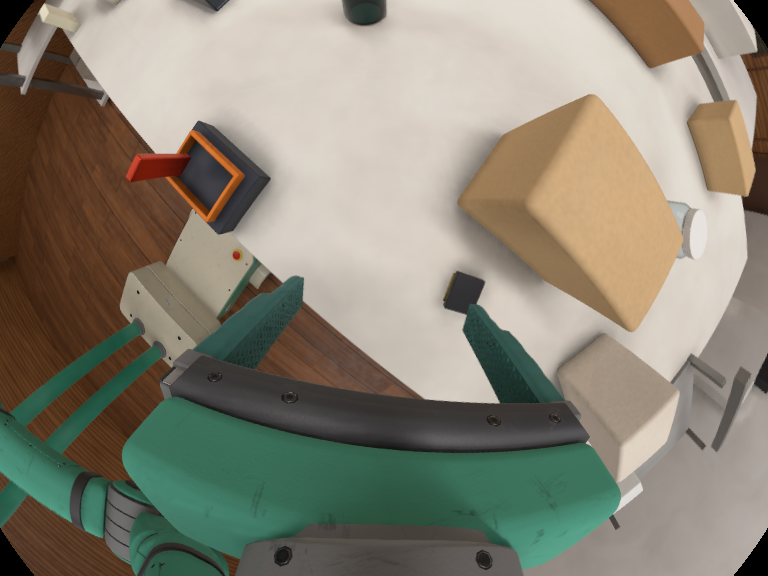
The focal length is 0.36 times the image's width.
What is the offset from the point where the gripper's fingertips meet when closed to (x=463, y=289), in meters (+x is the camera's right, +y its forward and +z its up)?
(0.098, 0.123, 0.011)

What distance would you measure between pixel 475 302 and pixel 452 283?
0.130 feet

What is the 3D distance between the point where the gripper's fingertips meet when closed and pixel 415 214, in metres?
0.157

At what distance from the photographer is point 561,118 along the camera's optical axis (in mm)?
150

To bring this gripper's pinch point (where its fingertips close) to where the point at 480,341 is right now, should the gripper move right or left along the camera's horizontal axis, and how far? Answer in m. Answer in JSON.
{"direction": "right", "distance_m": 0.063}

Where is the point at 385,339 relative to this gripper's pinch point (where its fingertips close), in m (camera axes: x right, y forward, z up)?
(0.001, 0.164, -0.058)

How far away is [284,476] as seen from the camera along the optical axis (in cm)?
4.3

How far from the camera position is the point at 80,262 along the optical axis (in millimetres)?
1135

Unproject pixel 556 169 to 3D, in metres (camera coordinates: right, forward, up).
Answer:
(0.109, 0.138, 0.075)

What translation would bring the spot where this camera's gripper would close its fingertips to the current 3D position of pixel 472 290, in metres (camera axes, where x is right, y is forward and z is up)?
(0.110, 0.124, 0.010)

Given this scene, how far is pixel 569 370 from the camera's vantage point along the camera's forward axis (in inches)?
14.45

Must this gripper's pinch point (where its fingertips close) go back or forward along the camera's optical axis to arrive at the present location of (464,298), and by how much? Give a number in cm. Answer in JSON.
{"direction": "forward", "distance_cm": 12.7}

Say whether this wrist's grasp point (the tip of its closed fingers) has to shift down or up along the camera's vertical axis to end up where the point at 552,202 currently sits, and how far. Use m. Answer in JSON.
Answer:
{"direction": "up", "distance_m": 0.067}

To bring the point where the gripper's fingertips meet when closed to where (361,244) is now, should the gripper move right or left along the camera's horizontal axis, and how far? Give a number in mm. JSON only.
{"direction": "left", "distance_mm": 29}

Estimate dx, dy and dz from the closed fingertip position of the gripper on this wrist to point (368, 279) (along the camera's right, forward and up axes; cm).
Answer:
(-2.1, 13.8, 2.4)

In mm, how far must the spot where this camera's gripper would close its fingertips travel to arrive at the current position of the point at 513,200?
121

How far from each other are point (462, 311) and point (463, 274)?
0.161ft

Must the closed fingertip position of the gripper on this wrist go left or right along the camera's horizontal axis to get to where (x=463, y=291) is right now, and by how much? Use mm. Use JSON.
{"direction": "right", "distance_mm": 98}

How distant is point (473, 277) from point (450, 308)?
4.9 centimetres

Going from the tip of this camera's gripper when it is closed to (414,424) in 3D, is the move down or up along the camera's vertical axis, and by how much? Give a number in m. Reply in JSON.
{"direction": "down", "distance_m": 0.023}
